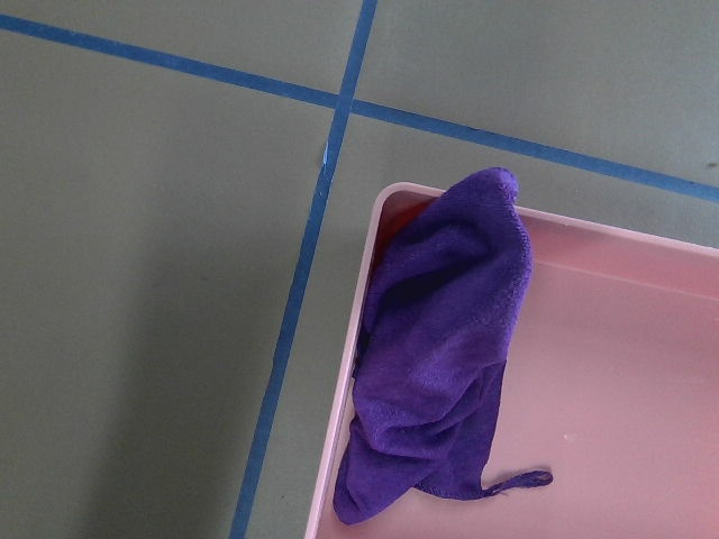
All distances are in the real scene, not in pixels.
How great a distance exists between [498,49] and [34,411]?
405mm

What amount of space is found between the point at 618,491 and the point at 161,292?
1.117ft

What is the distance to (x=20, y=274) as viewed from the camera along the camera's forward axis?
351 millimetres

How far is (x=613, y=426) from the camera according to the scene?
1.165 ft

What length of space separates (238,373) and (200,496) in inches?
3.39

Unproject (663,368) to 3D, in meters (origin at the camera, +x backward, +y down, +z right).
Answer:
(-0.358, 0.070, 0.210)

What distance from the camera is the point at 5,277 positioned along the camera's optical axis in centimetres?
35.0

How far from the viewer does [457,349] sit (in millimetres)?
272

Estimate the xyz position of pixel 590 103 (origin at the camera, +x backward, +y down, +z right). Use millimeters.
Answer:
(-368, -117, 164)

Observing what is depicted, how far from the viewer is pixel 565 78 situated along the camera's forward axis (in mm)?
368

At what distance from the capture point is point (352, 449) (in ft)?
1.064

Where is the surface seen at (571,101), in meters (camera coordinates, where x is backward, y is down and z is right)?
(-0.368, -0.118, 0.150)

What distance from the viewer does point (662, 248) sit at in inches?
10.45

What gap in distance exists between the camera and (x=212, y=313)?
0.353m

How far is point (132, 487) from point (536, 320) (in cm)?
29.6

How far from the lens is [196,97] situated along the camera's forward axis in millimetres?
360

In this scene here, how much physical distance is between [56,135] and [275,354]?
21.3cm

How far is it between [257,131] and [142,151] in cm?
8.0
